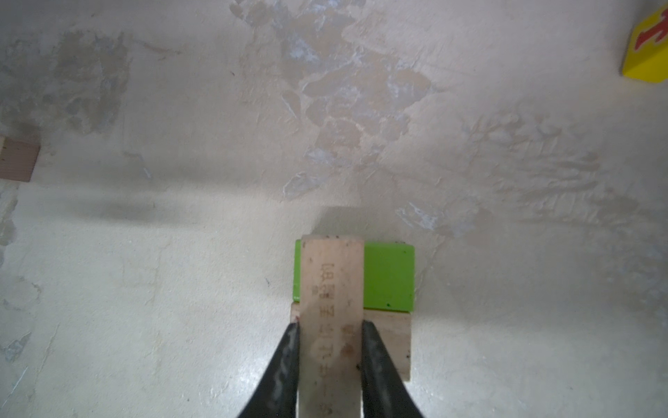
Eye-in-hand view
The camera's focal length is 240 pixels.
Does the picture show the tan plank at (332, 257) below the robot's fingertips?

No

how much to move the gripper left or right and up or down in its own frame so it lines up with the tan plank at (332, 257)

Right by 0.1 inches, then up by 1.2 inches

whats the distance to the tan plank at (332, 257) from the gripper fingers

Roughly 1.3 inches

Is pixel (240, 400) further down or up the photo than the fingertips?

Down

